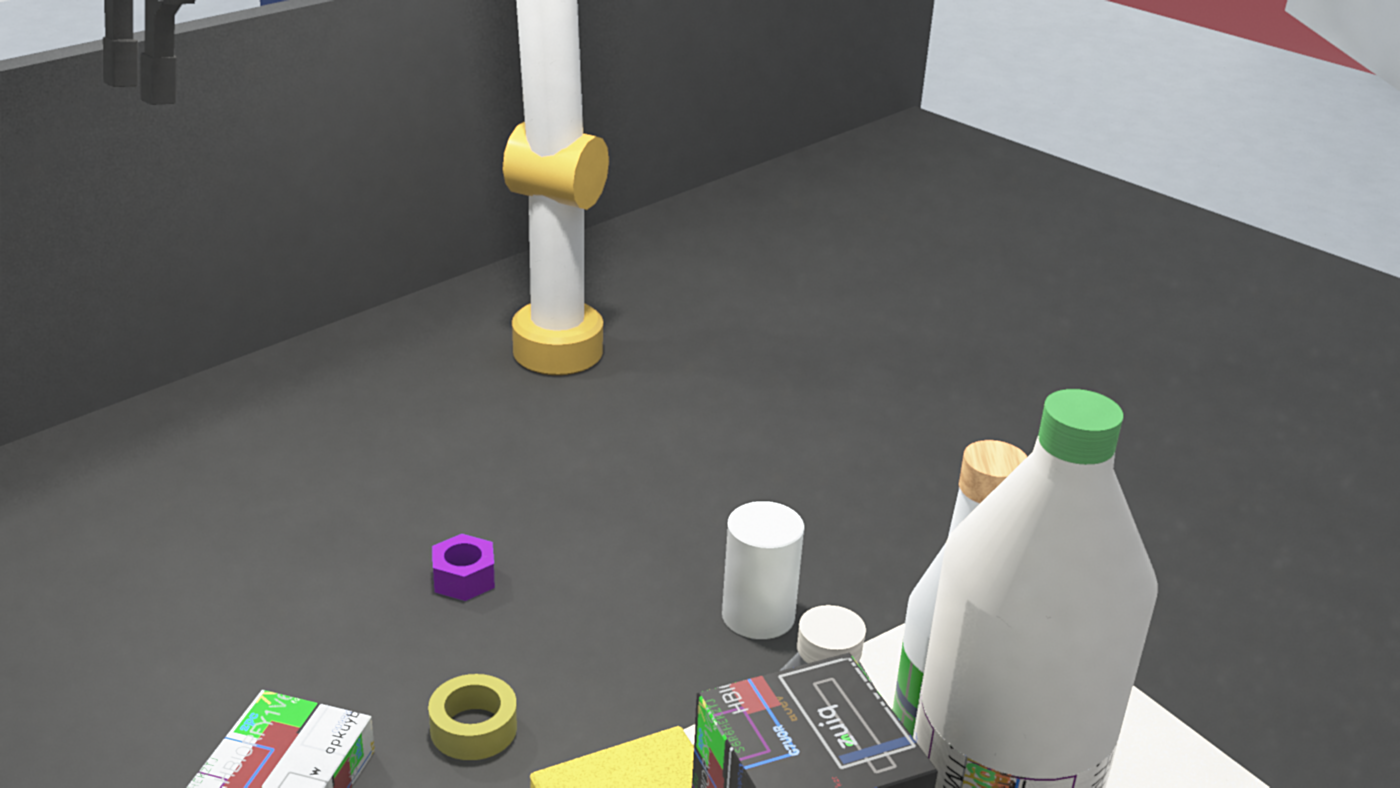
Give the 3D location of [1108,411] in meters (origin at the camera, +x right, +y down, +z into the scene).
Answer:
(0.159, 0.007, 0.573)

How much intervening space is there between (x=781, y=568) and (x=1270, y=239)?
0.810 meters

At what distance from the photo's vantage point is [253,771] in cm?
77.1

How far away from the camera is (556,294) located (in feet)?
3.778

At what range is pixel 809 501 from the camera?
1046mm

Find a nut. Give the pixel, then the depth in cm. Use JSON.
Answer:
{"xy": [463, 567], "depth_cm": 93.4}

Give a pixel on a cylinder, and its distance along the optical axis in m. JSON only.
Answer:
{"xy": [762, 569], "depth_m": 0.888}

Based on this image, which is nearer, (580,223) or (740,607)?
(740,607)

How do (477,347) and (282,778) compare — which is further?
(477,347)

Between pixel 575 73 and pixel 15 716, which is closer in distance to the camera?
pixel 15 716

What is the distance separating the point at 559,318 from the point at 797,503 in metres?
0.257

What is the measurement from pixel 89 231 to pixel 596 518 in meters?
0.415

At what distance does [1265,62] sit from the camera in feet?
15.729

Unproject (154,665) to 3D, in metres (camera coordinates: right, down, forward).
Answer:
(-0.325, 0.162, 0.875)

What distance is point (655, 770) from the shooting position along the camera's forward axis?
2.524ft

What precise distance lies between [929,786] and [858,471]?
52.4 cm

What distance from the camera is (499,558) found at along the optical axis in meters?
0.976

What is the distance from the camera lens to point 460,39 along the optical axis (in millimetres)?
1212

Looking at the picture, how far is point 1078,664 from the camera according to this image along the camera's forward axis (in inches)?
23.05
